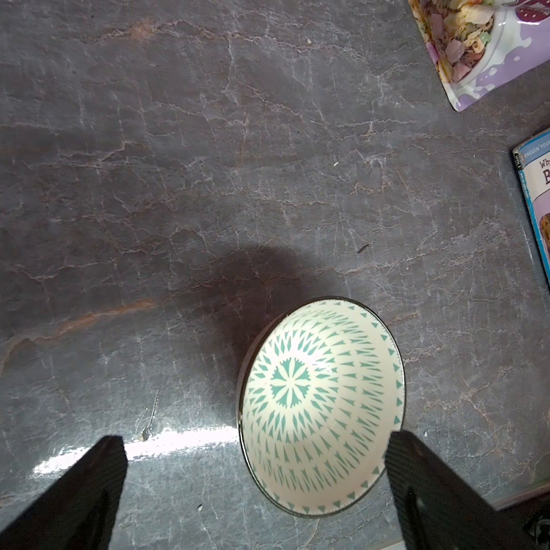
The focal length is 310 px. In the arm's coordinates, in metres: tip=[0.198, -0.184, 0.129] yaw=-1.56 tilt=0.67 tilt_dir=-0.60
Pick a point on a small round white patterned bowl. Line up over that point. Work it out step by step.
Small round white patterned bowl: pixel (322, 399)
Spot straight below the gripper: (181, 365)
Gap right in the picture ≈ 0.102 m
Gap up in the picture ≈ -0.030 m
Picture right, in the arm's axes = (cos(yaw), sin(yaw)) = (cos(-1.56), sin(-1.56)) = (0.011, -1.000)
Picture up, in the arm's axes = (-sin(yaw), cos(yaw)) = (1.000, 0.011)
Move = gap right × picture right + gap up × picture up = 0.102 × (0.011, -1.000) + (-0.030) × (1.000, 0.011) = (-0.029, -0.102) m
Goal = tip + move = (0.198, -0.184) + (-0.029, -0.102) = (0.169, -0.286) m
Distance to move = √((-0.029)² + (-0.102)²) = 0.106 m
Lined up to begin with (within 0.02 m)? 0.106 ≥ 0.02, so no
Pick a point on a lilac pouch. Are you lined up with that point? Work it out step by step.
Lilac pouch: pixel (487, 39)
Spot straight below the gripper: (181, 365)
Gap right in the picture ≈ 0.259 m
Gap up in the picture ≈ 0.257 m
Picture right, in the arm's axes = (cos(yaw), sin(yaw)) = (cos(-1.56), sin(-1.56)) = (0.011, -1.000)
Picture up, in the arm's axes = (-sin(yaw), cos(yaw)) = (1.000, 0.011)
Move = gap right × picture right + gap up × picture up = 0.259 × (0.011, -1.000) + 0.257 × (1.000, 0.011) = (0.260, -0.256) m
Goal = tip + move = (0.198, -0.184) + (0.260, -0.256) = (0.458, -0.440) m
Distance to move = √(0.260² + (-0.256)²) = 0.365 m
Lined up (within 0.02 m)? 0.365 ≥ 0.02, so no
